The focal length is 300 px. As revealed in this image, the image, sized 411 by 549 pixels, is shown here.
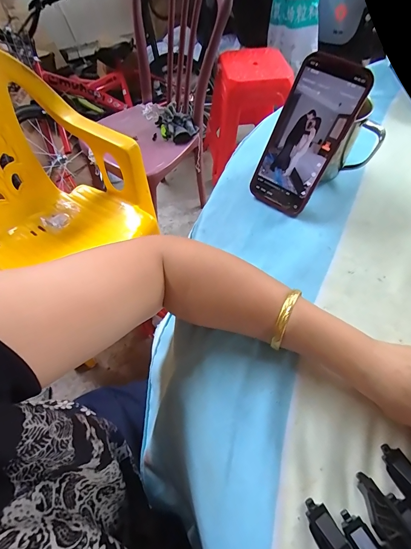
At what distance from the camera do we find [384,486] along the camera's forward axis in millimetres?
232

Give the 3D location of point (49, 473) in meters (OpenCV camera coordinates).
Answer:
(-0.109, 0.139, 0.207)

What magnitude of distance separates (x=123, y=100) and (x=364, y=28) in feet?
4.694

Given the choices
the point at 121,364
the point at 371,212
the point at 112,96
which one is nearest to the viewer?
the point at 371,212

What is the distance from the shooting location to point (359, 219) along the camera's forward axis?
1.226 ft

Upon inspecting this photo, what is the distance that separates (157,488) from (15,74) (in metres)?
1.071

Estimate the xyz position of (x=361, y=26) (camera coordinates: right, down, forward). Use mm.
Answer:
(892, -1418, 1703)

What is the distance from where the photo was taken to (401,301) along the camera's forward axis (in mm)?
318

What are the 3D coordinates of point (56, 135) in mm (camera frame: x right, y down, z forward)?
(-746, -697, 1493)

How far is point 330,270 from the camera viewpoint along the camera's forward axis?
33.5 cm

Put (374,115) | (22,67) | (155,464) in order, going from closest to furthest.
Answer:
(155,464) < (374,115) < (22,67)

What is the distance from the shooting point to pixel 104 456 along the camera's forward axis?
230mm

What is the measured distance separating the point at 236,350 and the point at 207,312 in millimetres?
48

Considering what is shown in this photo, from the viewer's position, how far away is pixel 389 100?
519 mm

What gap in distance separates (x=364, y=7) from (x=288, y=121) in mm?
2022

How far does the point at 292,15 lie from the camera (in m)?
1.673

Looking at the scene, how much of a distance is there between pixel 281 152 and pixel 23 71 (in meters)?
0.882

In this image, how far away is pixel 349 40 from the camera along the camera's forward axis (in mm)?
1770

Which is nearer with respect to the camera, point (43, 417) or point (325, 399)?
point (43, 417)

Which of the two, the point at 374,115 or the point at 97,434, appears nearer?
the point at 97,434

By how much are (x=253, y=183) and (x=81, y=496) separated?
372 mm

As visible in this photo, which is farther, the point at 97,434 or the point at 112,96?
the point at 112,96

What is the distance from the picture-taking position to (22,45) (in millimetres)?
1357
